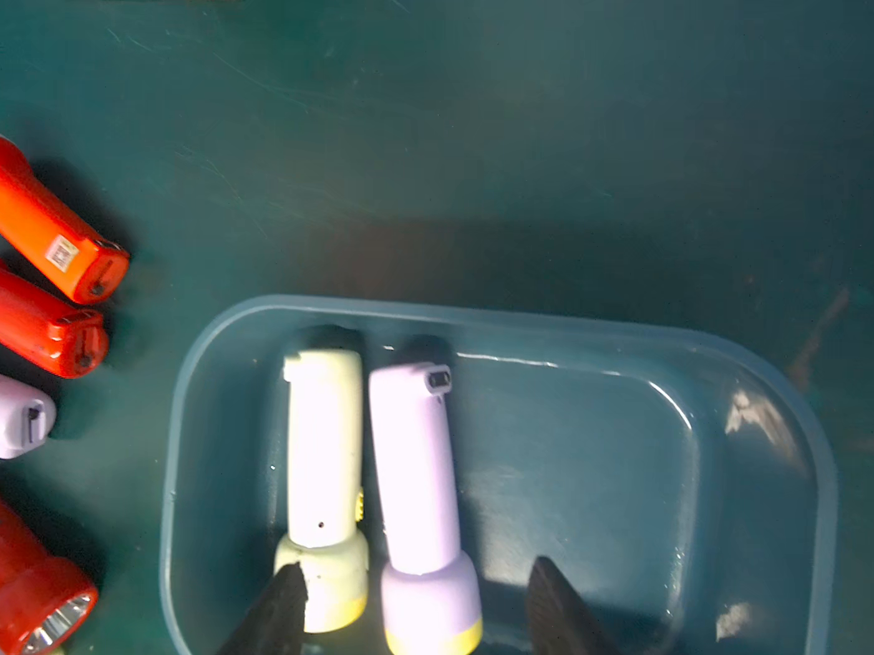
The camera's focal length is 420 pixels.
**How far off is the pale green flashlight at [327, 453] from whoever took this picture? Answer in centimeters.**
20.0

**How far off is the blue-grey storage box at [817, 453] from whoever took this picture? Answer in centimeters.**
13.4

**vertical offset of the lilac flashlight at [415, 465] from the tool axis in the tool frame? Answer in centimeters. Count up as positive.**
-3.7

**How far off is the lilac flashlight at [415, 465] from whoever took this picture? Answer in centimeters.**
18.8

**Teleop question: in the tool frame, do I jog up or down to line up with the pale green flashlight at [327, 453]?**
down

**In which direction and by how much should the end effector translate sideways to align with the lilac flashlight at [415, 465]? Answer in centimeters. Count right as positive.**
0.4

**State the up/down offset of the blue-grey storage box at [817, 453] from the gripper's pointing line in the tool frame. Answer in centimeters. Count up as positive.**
0.2

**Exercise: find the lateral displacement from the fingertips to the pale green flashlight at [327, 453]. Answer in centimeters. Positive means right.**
-3.7

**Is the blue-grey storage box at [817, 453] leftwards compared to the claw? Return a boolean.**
False

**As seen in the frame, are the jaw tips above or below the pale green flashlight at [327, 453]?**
Below

